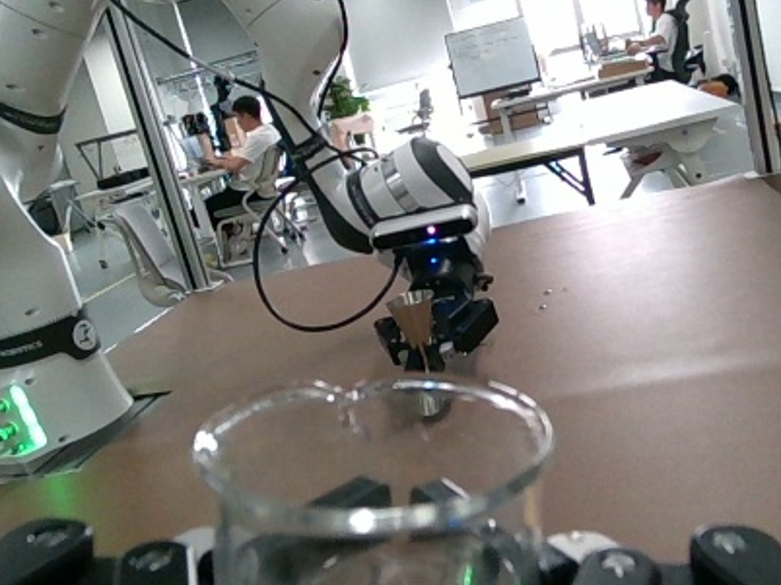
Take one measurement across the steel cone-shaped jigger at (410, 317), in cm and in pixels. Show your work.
True size ≈ 5.0 cm
Endpoints: (410, 292), (410, 343)
Size in the image = 343 - 292 = 51 px
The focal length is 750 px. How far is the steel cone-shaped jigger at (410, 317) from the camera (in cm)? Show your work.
Depth = focal length * true size / size in the image = 750 * 5.0 / 51 = 73.5 cm
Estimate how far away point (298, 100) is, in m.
0.836
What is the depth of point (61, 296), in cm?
87.6
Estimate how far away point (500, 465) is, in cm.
13.4
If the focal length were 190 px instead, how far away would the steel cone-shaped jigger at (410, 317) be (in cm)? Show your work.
Depth = focal length * true size / size in the image = 190 * 5.0 / 51 = 18.6 cm
